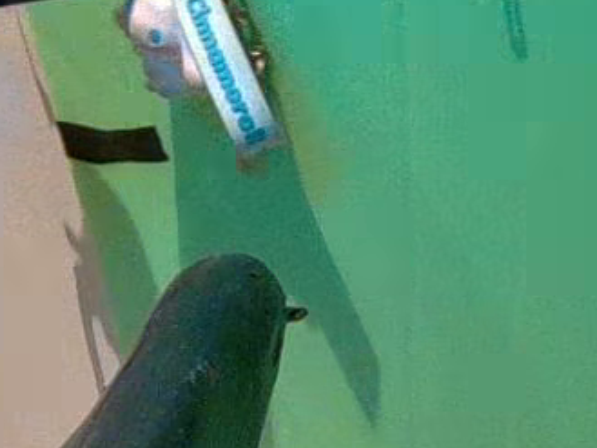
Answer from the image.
From the camera's viewpoint, is the spot at pixel <267, 314> closer in than the spot at pixel <557, 158>? Answer: yes
So how far away from us is the spot at pixel <452, 158> in this picture? Answer: about 0.247 metres
Given 0.14 metres, is the spot at pixel <354, 44> nearer the camera than that? Answer: no
distance from camera to the spot at pixel <563, 6>? Answer: about 0.204 metres
